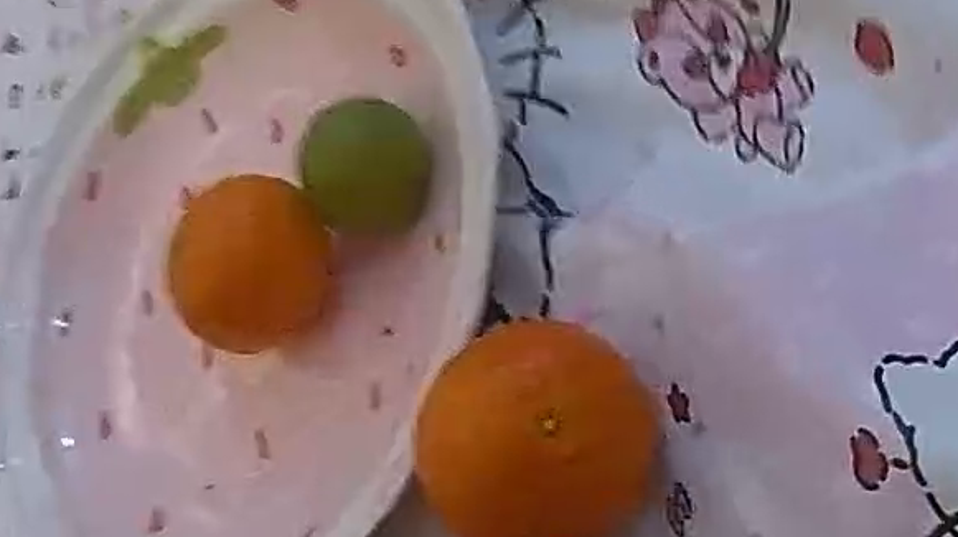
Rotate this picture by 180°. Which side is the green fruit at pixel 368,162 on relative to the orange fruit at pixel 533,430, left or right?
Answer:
Right
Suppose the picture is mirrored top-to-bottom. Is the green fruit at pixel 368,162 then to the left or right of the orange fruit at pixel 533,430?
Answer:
Left
